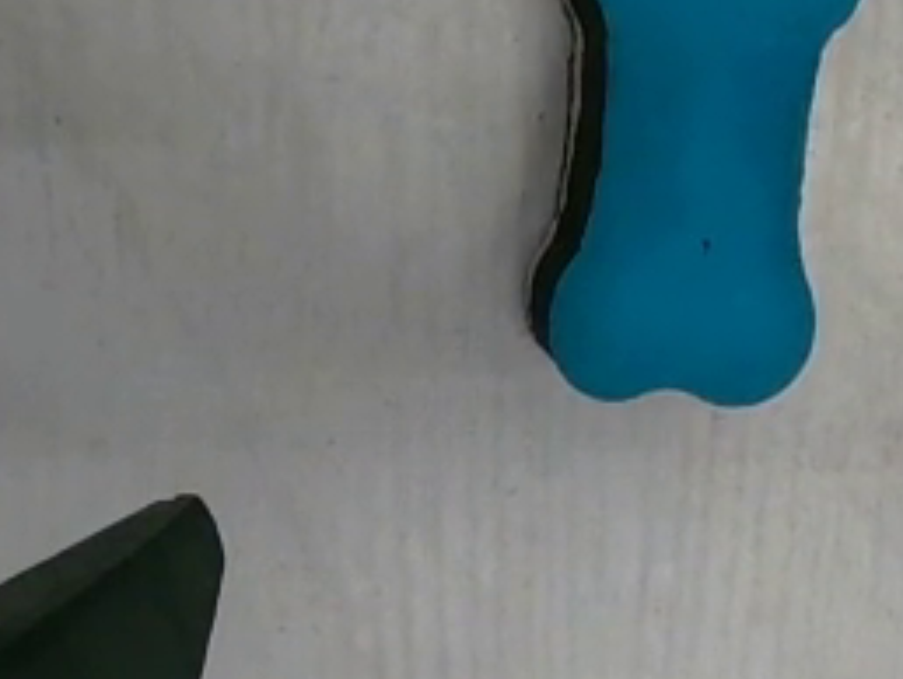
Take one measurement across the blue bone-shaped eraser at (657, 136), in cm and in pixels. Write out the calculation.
Physical span ≈ 3.4 cm
Edge pixels: (568, 126), (808, 154)
Apparent span = √((808 - 568)² + (154 - 126)²) = 242 px
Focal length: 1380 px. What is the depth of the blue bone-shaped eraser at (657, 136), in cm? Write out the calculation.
Depth = focal length · physical span / apparent span = 1380 · 3.4 / 242 = 19.4 cm
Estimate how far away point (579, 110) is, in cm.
19.7
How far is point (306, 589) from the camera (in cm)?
20.7
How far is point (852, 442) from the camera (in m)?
0.226
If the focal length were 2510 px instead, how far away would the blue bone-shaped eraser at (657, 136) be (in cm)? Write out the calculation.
Depth = focal length · physical span / apparent span = 2510 · 3.4 / 242 = 35.3 cm
